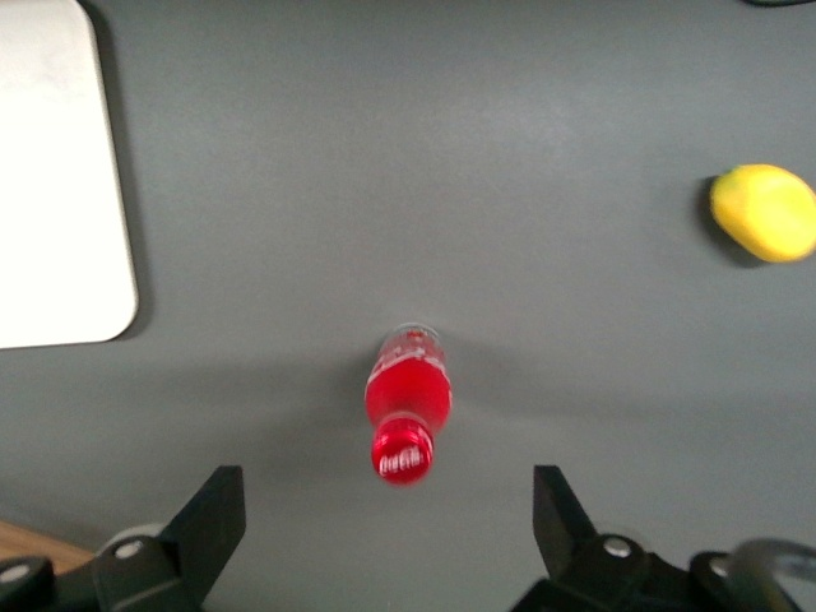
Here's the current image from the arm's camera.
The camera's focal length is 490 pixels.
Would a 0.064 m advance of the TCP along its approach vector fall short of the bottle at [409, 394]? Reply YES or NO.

YES

